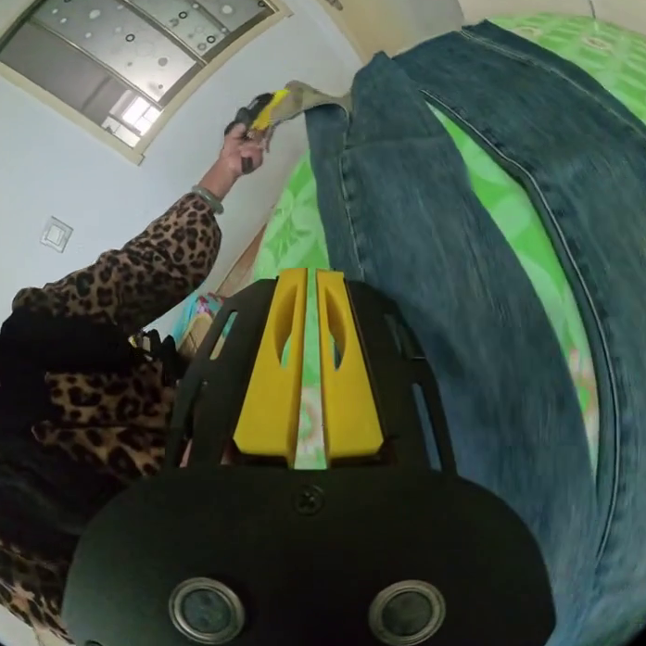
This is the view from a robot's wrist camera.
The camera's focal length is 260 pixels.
[request] Compute the depth of the spot at pixel (x=476, y=497) in camera coordinates.
[reply] 4.6 cm or so.
[request] For this image, is the camera closer to the spot at pixel (x=122, y=240) or not, when compared with the spot at pixel (x=302, y=194)?
[reply] no
[request] What is the distance between the spot at pixel (x=259, y=511) and the spot at pixel (x=246, y=442), measured point to point?
[reply] They're about 2.0 cm apart.
[request] Do you think the spot at pixel (x=339, y=415) or the spot at pixel (x=259, y=511) is closer to the camera?
[reply] That's the spot at pixel (x=259, y=511).
